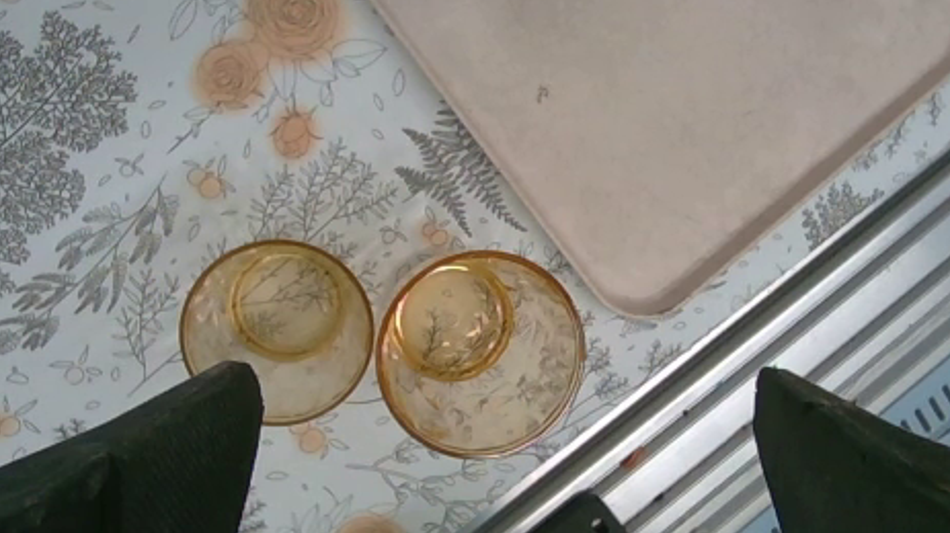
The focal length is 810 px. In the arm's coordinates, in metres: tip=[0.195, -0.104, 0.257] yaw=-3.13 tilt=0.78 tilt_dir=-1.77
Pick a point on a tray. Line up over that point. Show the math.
Tray: at (751, 33)
Spot straight below the gripper: (421, 285)
Error right in the picture ≈ 0.179 m
Error up in the picture ≈ 0.117 m
Picture right, in the arm's axes = (cos(yaw), sin(yaw)) = (cos(-3.13), sin(-3.13)) = (-1.000, -0.012)
Picture up, in the arm's axes = (-sin(yaw), cos(yaw)) = (0.012, -1.000)
Move = error right × picture right + error up × picture up = 0.179 × (-1.000, -0.012) + 0.117 × (0.012, -1.000) = (-0.178, -0.119) m
Target = tip + move = (0.195, -0.104) + (-0.178, -0.119) = (0.017, -0.223) m
Length of the move = √((-0.178)² + (-0.119)²) = 0.214 m
Already lined up (within 0.02 m)? 0.214 ≥ 0.02, so no
